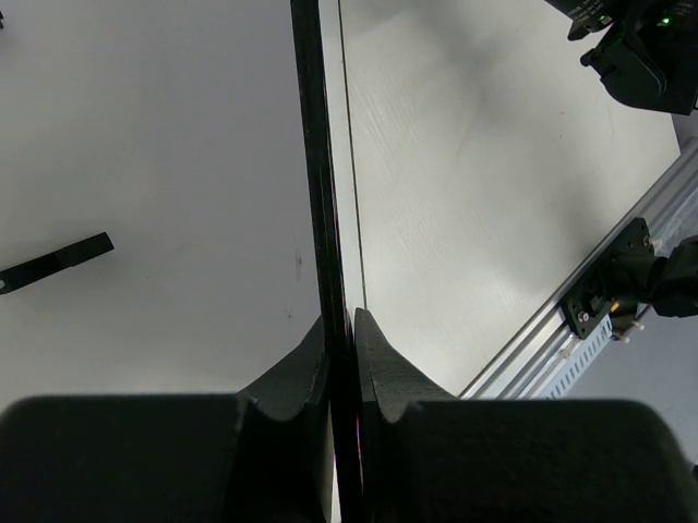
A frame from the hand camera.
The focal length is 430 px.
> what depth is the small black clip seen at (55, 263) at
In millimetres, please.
271 millimetres
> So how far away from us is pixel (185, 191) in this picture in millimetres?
318 millimetres
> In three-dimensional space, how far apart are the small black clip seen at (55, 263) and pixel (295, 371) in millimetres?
255 millimetres
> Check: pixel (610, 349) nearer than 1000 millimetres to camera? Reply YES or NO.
YES
